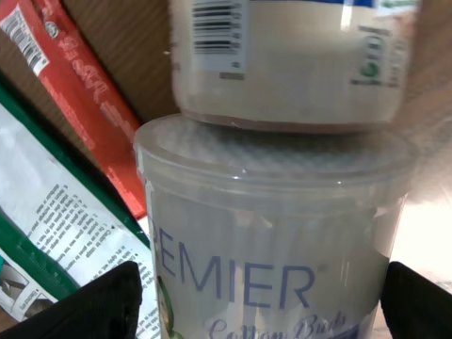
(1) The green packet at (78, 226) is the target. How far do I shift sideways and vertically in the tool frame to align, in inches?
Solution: left: 3.8in, down: 1.0in
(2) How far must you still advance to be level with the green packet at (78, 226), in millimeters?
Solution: 61mm
